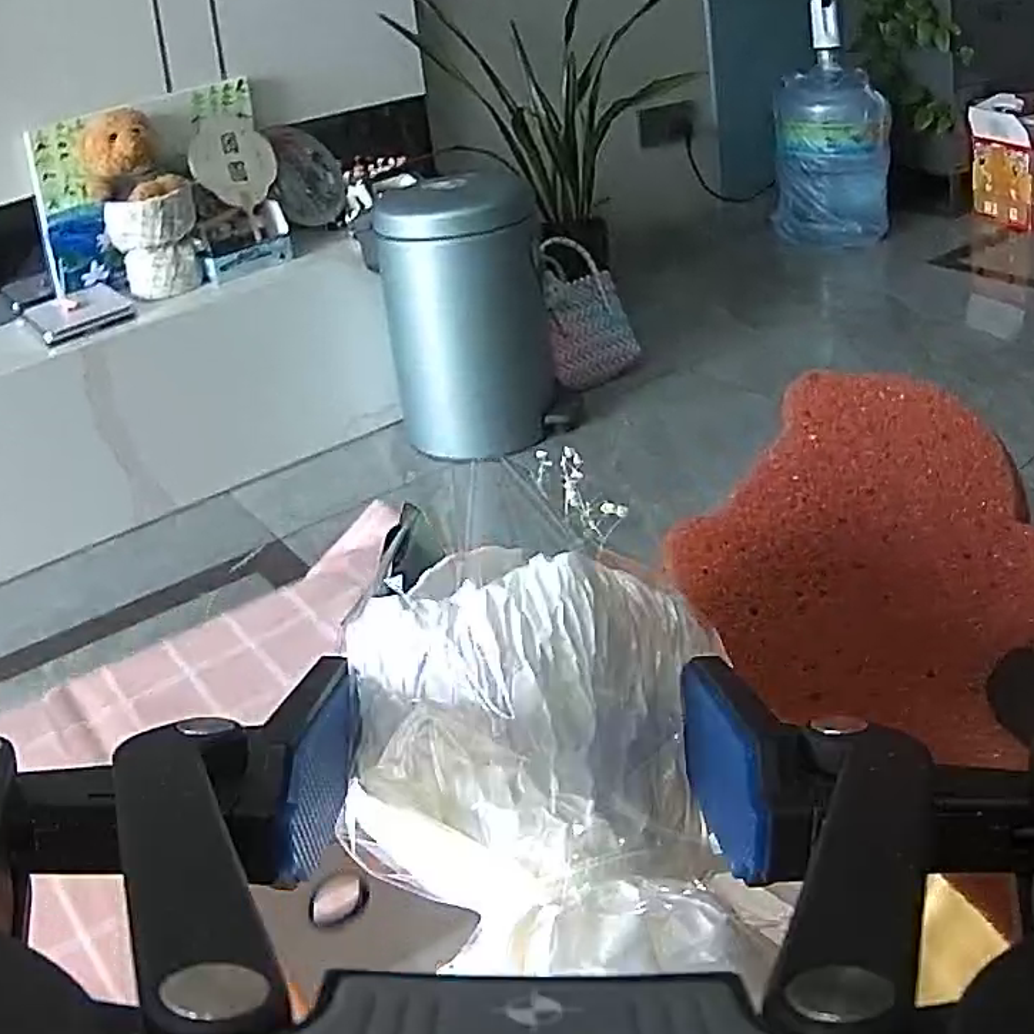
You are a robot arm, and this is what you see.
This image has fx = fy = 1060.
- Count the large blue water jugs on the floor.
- One
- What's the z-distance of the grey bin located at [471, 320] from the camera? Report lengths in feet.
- 5.0 ft.
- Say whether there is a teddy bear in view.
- Yes
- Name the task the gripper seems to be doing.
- Picking up a wrapped bouquet
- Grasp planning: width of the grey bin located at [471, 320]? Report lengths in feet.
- 0.8 ft.
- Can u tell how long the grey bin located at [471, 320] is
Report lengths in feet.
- 1.4 ft.
